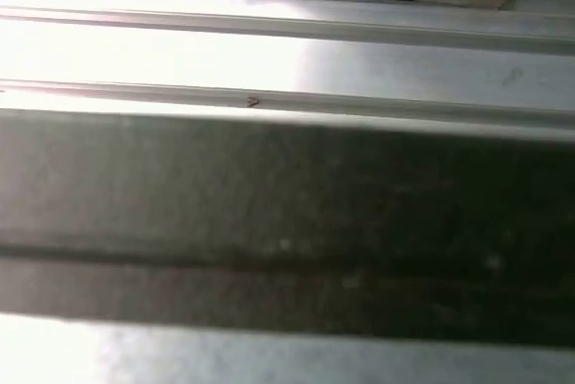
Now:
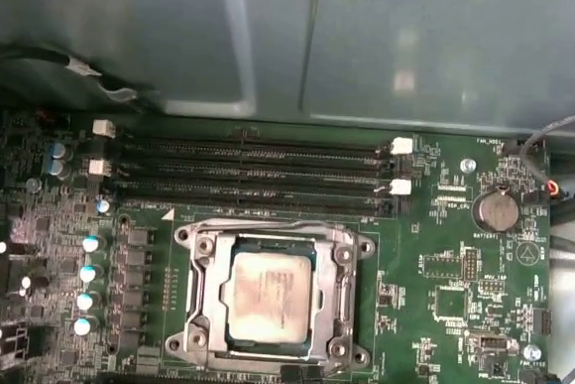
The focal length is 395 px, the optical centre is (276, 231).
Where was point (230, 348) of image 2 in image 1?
out of view
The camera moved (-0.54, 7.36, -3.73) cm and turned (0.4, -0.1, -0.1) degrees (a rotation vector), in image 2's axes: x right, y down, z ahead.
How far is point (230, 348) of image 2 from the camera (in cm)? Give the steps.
Match in image 1: out of view, so can't triangulate
Depth by eye ≈ 19.4 cm
